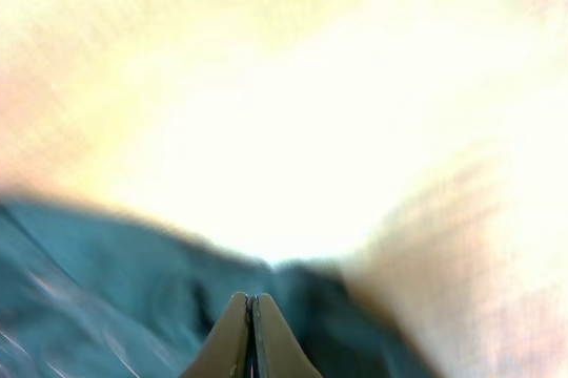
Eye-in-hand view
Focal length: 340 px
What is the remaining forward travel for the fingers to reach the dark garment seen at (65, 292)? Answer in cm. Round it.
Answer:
9
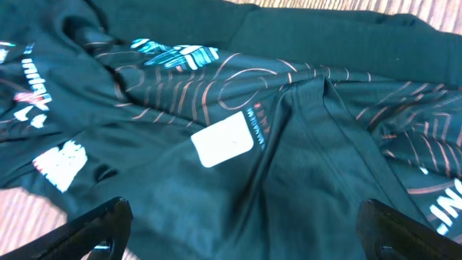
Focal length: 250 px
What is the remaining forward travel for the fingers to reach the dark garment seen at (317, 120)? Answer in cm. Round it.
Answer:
8
